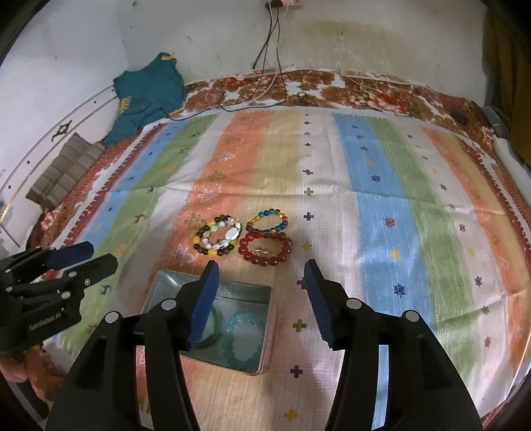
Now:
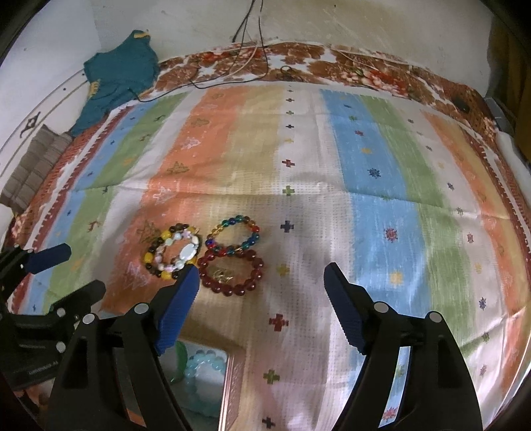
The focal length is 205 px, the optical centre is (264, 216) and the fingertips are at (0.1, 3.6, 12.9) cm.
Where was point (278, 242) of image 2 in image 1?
[302, 227]
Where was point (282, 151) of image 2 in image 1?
[303, 163]
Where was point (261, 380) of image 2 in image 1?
[291, 329]
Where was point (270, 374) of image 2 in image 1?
[299, 323]
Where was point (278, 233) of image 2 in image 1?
[302, 221]
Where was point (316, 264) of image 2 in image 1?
[332, 241]
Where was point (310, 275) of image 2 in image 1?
[328, 249]
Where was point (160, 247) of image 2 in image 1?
[206, 232]
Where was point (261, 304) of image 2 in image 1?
[291, 271]
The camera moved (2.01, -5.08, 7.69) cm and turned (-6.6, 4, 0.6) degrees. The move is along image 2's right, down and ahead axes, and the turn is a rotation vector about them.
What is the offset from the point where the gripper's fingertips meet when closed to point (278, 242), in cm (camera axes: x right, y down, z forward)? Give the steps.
Match in image 1: (302, 227)
Lens distortion: small
Corrected for the turn = (302, 227) rotated by (6.6, -4, -0.6) degrees = (287, 203)
Disparity in y = 203 - 242 = -39 px
Pixels from centre = 203 - 216 = -13 px
Depth = (focal length · move down - pixels from centre · move ahead) / disparity = (205 · (-5.08) - (-13) · 7.69) / (-39) = (-1041.4 - (-99.97)) / (-39) = -941.43 / (-39) = 24.1 cm
Right of the camera = (x - centre x) · depth / focal length = (278 - 264) · 24.1 / 205 = 1.6 cm
Down from the camera = (y - centre y) · depth / focal length = (242 - 216) · 24.1 / 205 = 3.1 cm
From the fingertips = (right, down, depth) - fingertips = (1.6, 3.1, 24.1) - (0.1, 3.6, 12.9) = (1.5, -0.5, 11.2) cm
If I closed now, would that point be between the fingertips? no
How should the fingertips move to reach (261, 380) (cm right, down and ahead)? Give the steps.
Match in image 1: (291, 329)
Lens distortion: too large to triangulate
Depth ≈ 15.0 cm
Right of the camera ≈ -0.3 cm
Down from the camera ≈ 15.7 cm
From the fingertips = (right, down, depth) - fingertips = (-0.3, 15.7, 15.0) - (0.1, 3.6, 12.9) = (-0.4, 12.1, 2.1) cm
If I closed now, would that point be between the fingertips? no
